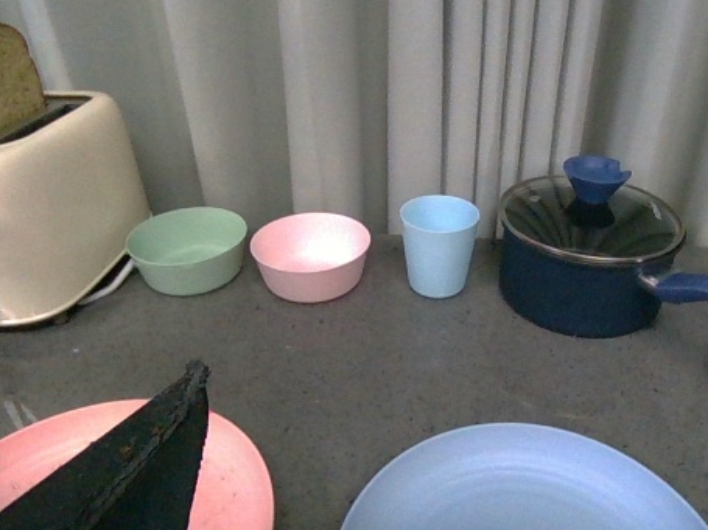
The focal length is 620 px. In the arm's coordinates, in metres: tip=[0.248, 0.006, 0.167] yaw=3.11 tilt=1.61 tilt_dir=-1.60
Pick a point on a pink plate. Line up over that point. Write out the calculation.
Pink plate: at (218, 507)
Where the gripper would land: below the picture
Gap right in the picture ≈ -0.133 m
Gap up in the picture ≈ 0.182 m
Picture right, in the arm's axes = (cos(yaw), sin(yaw)) = (cos(3.11), sin(3.11)) = (-1.000, 0.032)
Picture up, in the arm's axes = (-sin(yaw), cos(yaw)) = (-0.032, -1.000)
Move = gap right × picture right + gap up × picture up = -0.133 × (-1.000, 0.032) + 0.182 × (-0.032, -1.000) = (0.127, -0.186) m
Target = tip + move = (0.248, 0.006) + (0.127, -0.186) = (0.375, -0.180) m
Length of the move = √(0.127² + (-0.186)²) = 0.225 m
Lined up already (within 0.02 m)? 0.225 ≥ 0.02, so no
